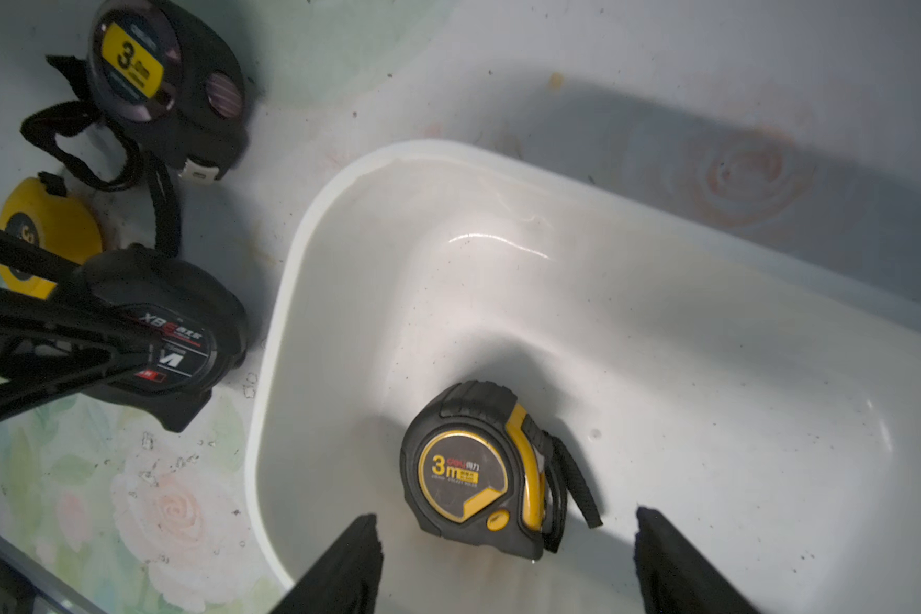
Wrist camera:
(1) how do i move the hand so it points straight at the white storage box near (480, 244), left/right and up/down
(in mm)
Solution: Jog 8 mm to the left and 44 mm up.
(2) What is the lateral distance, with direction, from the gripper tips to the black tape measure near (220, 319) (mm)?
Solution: About 135 mm to the left, I think.
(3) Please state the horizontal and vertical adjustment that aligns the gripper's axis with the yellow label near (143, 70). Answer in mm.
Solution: The sideways and vertical offset from the gripper's axis to the yellow label near (143, 70) is 152 mm to the left and 110 mm up.
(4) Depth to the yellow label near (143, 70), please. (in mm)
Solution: Around 150 mm.
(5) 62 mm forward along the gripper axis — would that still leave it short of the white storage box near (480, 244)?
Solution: Yes
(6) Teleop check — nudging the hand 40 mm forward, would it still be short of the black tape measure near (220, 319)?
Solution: Yes
